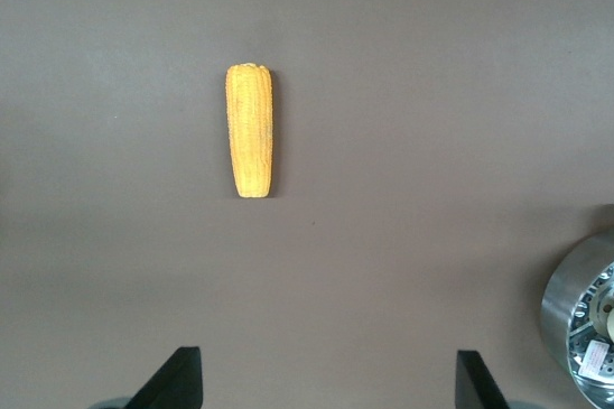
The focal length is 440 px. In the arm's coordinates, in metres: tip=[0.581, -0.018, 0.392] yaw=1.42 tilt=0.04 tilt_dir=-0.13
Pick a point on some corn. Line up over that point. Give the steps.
Corn: pixel (248, 80)
Spot straight below the gripper: (349, 201)
Gap right in the image ≈ -0.109 m
Gap up in the image ≈ 0.147 m
Image right, in the arm's axes = (cos(yaw), sin(yaw)) = (cos(1.42), sin(1.42)) = (0.150, 0.989)
Image up, in the arm's axes = (-sin(yaw), cos(yaw)) = (-0.989, 0.150)
Move = gap right × image right + gap up × image up = -0.109 × (0.150, 0.989) + 0.147 × (-0.989, 0.150) = (-0.162, -0.086) m
New position = tip + move = (0.581, -0.018) + (-0.162, -0.086) = (0.419, -0.104) m
Distance to move = √((-0.162)² + (-0.086)²) = 0.183 m
Already lined up (within 0.02 m)? 0.183 ≥ 0.02, so no
